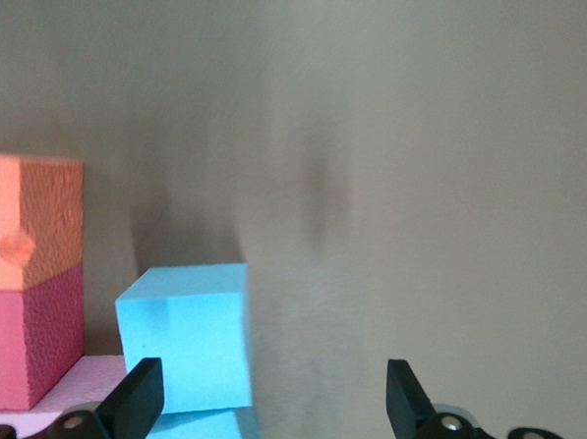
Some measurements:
tip-to-orange cube located at (30, 221) offset: Left: 113 millimetres, up: 70 millimetres, forward: 15 millimetres
the light blue block located at (189, 335) above/below tool axis (wrist cam): Up: 22 millimetres
TCP lateral offset to the red cube located at (26, 339): Left: 115 millimetres
the light blue block located at (189, 335) lateral offset from jaws: Left: 36 millimetres
Gripper-view vertical move to the red cube located at (26, 339): Up
